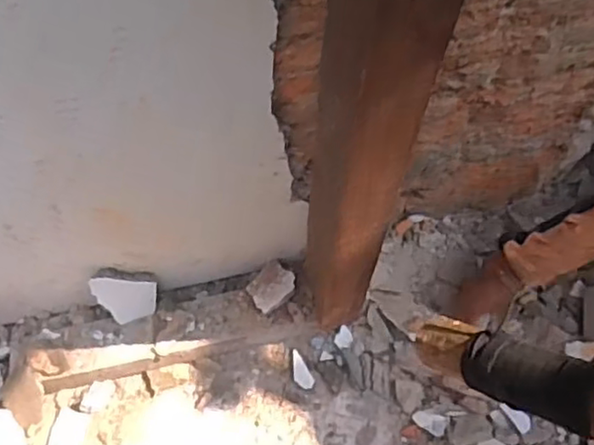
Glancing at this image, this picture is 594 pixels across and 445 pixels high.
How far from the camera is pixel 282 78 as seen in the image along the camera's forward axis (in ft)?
2.706

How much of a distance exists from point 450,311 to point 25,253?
0.765 m

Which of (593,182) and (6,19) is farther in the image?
(593,182)

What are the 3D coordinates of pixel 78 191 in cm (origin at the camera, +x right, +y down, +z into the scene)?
(-31.3, -4.4, 93.3)

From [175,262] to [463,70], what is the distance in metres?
0.609

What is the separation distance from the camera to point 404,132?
685 mm

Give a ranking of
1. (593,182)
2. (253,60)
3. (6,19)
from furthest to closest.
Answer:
1. (593,182)
2. (253,60)
3. (6,19)

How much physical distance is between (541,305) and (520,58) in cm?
55.6

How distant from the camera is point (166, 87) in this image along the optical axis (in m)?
0.773

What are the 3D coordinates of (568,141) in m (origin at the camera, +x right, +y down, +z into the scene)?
(0.467, -0.140, 1.146)

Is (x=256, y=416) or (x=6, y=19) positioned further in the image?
(x=256, y=416)

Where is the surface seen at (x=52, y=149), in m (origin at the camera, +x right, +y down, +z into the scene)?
(-0.312, -0.094, 0.827)

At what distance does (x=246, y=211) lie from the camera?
3.635 ft

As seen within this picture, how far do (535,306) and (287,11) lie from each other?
32.22 inches

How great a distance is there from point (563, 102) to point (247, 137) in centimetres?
51.3

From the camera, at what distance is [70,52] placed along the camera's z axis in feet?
2.270

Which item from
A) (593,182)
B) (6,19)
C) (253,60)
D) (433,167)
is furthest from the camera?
(593,182)

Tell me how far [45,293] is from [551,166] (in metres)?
0.964

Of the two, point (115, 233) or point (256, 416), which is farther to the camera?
point (256, 416)

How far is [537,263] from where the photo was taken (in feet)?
3.585

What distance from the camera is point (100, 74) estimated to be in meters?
0.733

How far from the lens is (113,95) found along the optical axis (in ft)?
2.524

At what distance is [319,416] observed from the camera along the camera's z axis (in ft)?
4.125
